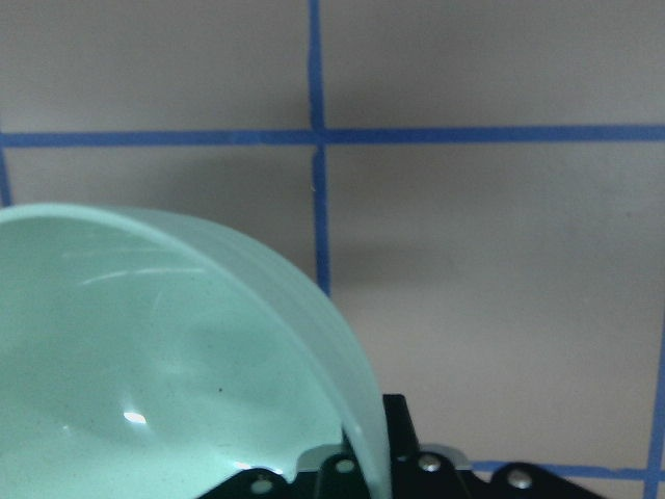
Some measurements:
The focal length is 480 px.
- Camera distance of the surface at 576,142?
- Close to 30.4 cm.
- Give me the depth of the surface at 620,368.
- Its depth is about 33.0 cm.
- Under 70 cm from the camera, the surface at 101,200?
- Yep
